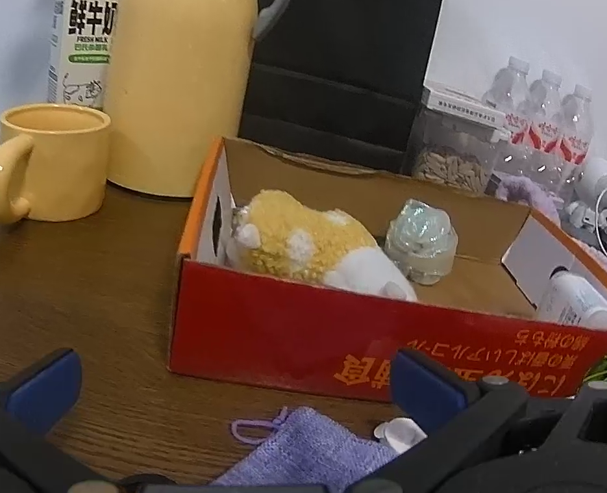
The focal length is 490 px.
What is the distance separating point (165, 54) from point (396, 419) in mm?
340

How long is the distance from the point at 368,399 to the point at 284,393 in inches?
1.86

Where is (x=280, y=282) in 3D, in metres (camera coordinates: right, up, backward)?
(-0.010, -0.016, -0.217)

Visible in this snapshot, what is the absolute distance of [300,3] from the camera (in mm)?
518

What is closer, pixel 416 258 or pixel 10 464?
pixel 10 464

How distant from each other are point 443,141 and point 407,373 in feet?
1.611

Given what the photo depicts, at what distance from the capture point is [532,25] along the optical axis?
0.616m

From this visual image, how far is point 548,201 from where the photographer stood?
52.1 centimetres

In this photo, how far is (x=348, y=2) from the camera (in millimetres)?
514

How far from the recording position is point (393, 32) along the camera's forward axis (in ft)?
1.715

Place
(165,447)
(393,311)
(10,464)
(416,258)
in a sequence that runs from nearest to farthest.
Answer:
1. (10,464)
2. (165,447)
3. (393,311)
4. (416,258)

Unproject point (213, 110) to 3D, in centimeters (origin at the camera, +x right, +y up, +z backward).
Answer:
(-8.1, 12.5, -42.7)

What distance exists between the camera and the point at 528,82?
65.4 centimetres

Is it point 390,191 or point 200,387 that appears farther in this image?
point 390,191

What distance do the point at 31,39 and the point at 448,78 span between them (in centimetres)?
63.1

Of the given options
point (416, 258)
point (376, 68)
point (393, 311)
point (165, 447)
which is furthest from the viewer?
point (376, 68)

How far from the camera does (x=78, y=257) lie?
31.8 cm

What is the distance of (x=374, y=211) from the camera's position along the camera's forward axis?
0.454 m

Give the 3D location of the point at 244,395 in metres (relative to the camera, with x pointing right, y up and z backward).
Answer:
(-0.029, -0.078, -0.243)

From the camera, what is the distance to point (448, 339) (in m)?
0.241

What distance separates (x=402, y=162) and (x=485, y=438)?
563 millimetres

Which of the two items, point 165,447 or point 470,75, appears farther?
point 470,75

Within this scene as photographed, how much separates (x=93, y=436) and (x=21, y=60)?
2.169 feet
